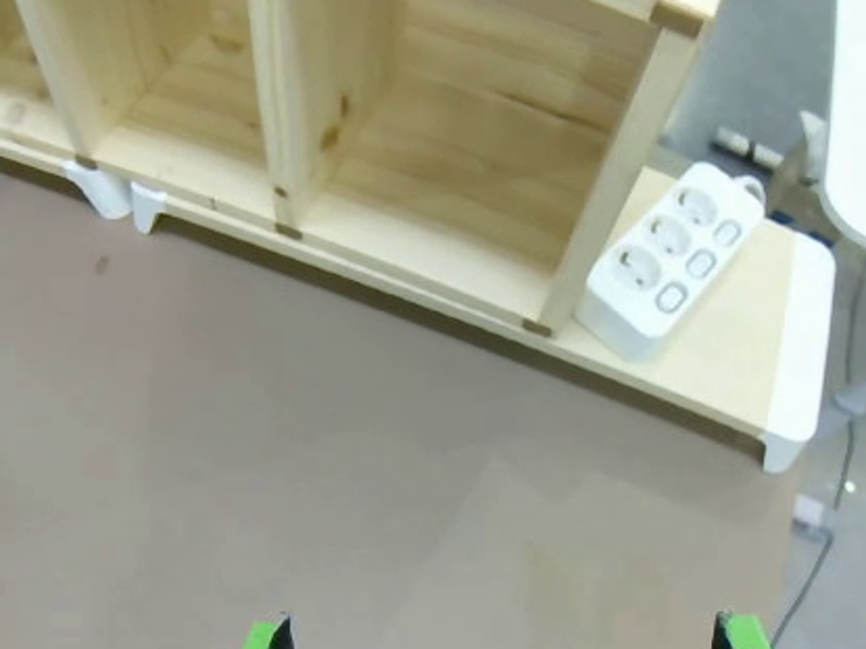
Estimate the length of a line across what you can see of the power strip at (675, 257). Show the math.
Real span: about 7.2 cm
Opposite edges: (635, 224), (709, 286)
Span in pixels = sqrt((709 - 635)^2 + (286 - 224)^2) = 97 px
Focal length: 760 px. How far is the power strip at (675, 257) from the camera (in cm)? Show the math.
Distance = focal length * real span / span in pixels = 760 * 7.2 / 97 = 56.4 cm
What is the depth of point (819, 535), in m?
1.563
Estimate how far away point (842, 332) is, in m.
1.753
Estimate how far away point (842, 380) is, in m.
1.706
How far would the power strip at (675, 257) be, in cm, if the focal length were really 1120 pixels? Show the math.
Distance = focal length * real span / span in pixels = 1120 * 7.2 / 97 = 83.1 cm
